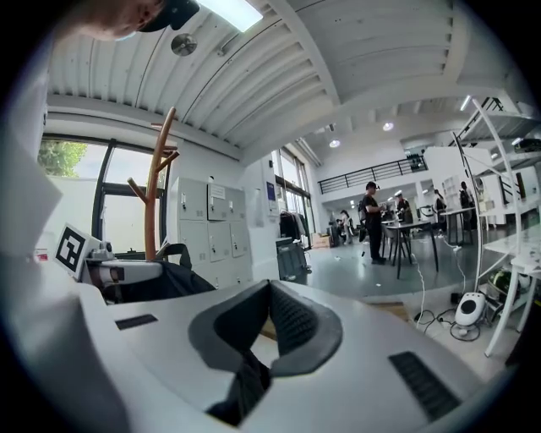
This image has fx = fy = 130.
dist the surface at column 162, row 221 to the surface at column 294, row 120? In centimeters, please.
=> Around 234.4cm.
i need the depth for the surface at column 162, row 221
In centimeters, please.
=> The depth is 140.7cm.
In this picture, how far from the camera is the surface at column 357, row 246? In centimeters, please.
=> I'd estimate 417.7cm.
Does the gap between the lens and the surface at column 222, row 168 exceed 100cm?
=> yes
